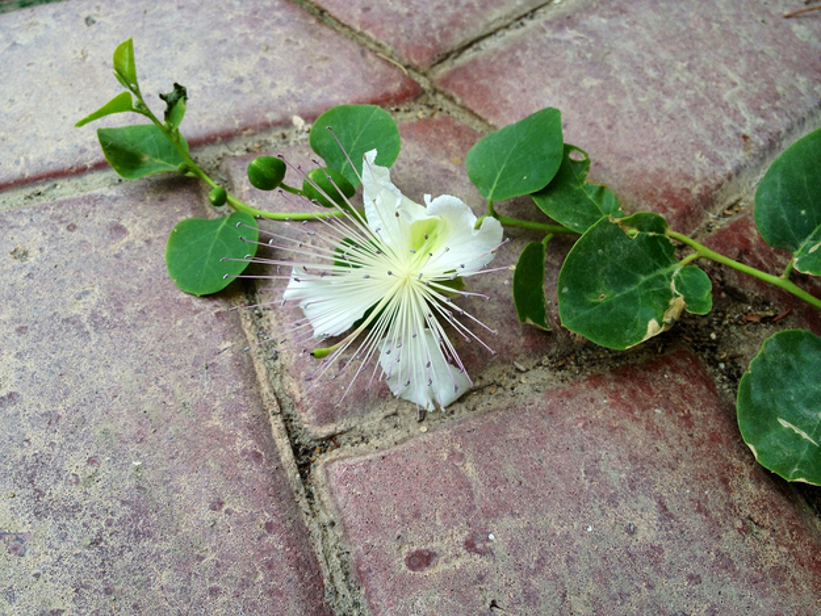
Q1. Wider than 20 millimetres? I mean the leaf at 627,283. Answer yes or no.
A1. Yes.

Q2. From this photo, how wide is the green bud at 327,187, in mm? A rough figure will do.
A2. 9 millimetres.

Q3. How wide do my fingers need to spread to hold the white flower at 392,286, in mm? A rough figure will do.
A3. 63 millimetres.

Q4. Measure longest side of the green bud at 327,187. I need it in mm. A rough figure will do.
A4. 14 millimetres.

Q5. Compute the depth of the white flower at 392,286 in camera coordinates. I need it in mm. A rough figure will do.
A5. 276 millimetres.

